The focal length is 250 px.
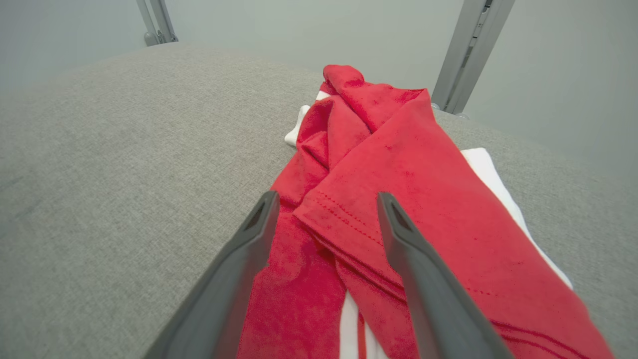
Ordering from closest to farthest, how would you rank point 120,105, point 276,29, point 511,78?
point 120,105, point 511,78, point 276,29

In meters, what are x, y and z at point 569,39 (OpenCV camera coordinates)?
(0.415, -0.229, 0.380)

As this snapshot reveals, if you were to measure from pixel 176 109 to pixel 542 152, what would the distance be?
0.415 meters

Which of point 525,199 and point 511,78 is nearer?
point 525,199

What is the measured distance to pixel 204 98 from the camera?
316 millimetres

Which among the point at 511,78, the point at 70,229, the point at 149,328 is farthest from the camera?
the point at 511,78

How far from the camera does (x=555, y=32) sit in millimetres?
386

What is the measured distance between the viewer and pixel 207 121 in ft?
0.894

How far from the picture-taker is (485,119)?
51.5 centimetres

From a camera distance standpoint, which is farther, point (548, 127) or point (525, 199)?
point (548, 127)

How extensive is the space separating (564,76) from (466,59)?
6.43 inches

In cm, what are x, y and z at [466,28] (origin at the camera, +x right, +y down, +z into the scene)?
(28.2, -28.4, 45.3)

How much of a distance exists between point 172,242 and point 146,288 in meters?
0.031

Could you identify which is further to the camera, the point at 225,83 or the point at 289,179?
the point at 225,83

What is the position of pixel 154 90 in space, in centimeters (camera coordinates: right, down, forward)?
(-22.6, -12.0, 33.4)

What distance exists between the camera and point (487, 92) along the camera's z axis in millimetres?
488

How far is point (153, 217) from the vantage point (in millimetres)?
176

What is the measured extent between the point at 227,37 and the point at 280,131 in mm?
717

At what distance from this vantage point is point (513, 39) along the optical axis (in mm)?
422

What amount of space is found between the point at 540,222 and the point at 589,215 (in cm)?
5.3

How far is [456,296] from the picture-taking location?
2.45 inches

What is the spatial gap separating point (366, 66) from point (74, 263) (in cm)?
61.5

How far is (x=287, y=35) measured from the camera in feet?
2.187
